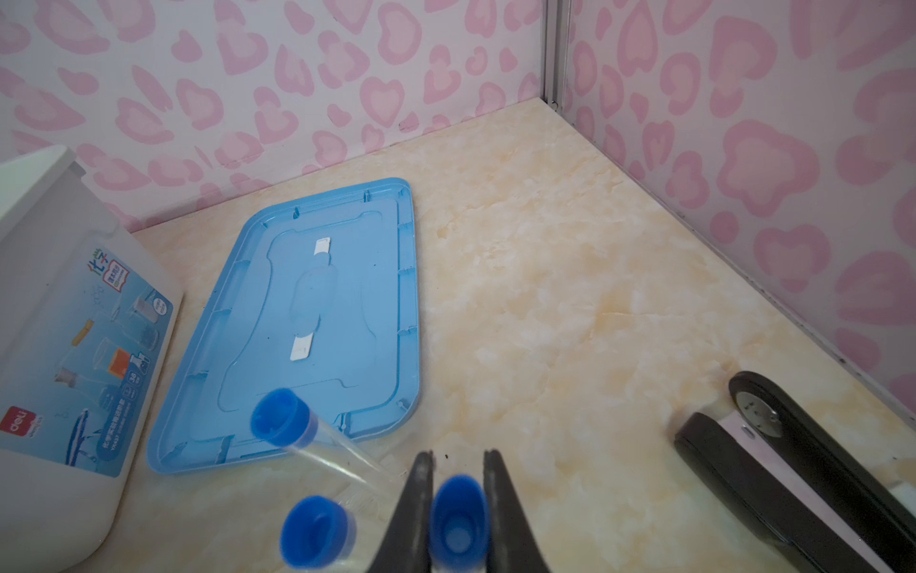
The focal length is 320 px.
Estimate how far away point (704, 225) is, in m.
0.381
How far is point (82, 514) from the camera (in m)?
0.235
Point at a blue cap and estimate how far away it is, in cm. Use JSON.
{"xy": [284, 422], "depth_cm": 10.5}
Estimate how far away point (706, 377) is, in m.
0.245
